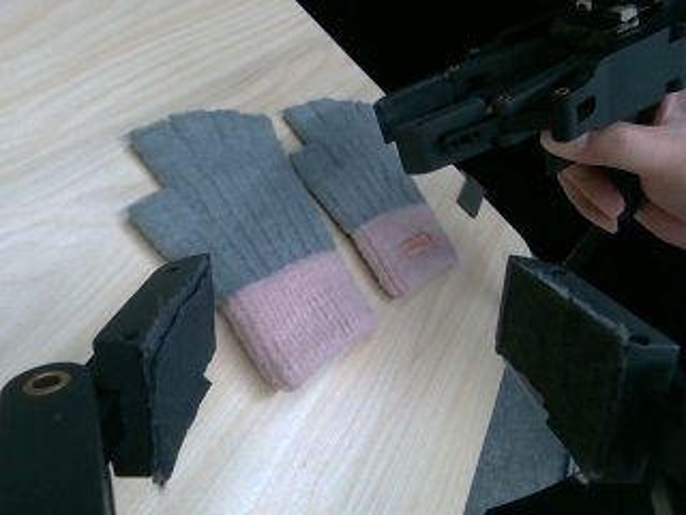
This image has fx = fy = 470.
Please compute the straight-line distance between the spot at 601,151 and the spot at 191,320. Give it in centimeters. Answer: Best guess: 20.1 cm.
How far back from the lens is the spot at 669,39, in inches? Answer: The depth is 7.6 in.
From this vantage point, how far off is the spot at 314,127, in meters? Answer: Estimated at 0.320 m.
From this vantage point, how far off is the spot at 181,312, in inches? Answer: Looks like 3.2 in.
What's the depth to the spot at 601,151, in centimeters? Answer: The depth is 21.3 cm.
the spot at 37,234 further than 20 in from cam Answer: no
